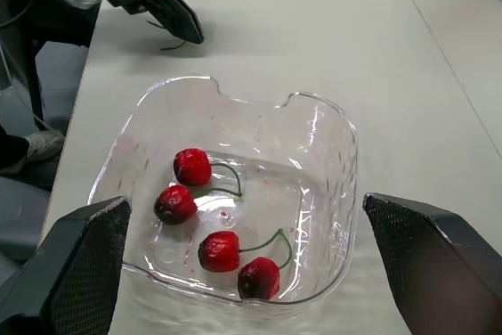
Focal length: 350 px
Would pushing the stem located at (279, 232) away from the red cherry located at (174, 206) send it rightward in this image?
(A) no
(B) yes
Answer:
B
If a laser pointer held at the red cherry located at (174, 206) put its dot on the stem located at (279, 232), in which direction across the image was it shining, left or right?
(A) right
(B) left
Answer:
A
